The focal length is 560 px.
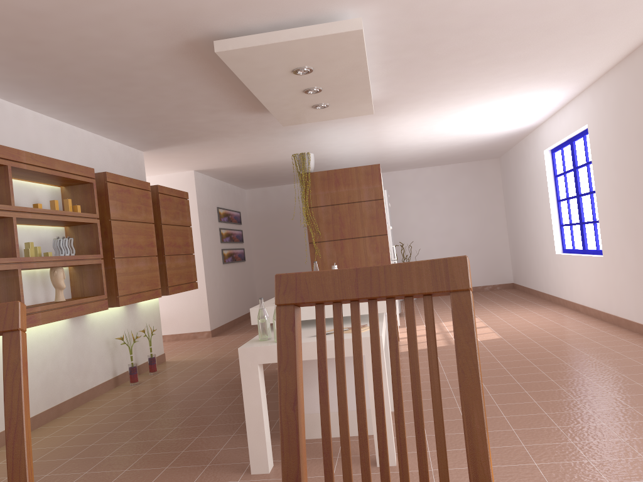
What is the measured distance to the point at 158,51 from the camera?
11.9ft

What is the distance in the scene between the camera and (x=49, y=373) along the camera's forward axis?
4.42 metres

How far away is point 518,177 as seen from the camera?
9308 mm

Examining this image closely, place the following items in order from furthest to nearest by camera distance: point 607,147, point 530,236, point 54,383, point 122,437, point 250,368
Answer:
point 530,236 → point 607,147 → point 54,383 → point 122,437 → point 250,368

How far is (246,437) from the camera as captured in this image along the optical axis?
3.44m

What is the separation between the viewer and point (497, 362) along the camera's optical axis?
4.70 metres

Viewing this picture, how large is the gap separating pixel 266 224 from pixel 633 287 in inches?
285

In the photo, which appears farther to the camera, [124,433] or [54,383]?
[54,383]

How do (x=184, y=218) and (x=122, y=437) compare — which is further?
(x=184, y=218)

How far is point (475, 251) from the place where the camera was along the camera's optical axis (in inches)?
422

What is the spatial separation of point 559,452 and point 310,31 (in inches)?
104

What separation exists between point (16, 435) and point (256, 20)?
2842mm

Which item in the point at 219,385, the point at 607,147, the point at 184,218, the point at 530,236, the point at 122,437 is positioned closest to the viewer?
the point at 122,437

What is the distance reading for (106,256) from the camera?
4914mm

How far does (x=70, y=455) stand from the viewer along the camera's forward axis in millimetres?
3461

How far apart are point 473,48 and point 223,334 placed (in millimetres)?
5730

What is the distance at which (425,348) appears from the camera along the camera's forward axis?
567cm

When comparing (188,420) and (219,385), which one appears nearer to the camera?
(188,420)

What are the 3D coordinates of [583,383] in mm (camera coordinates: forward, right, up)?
(3800, 1789, -975)

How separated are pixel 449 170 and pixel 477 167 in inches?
20.6

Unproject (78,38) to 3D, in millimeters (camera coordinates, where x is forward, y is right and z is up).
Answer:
(3289, -1437, 1196)

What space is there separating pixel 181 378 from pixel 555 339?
3.65 metres

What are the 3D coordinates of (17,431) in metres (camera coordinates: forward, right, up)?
(1.01, -0.55, -0.34)
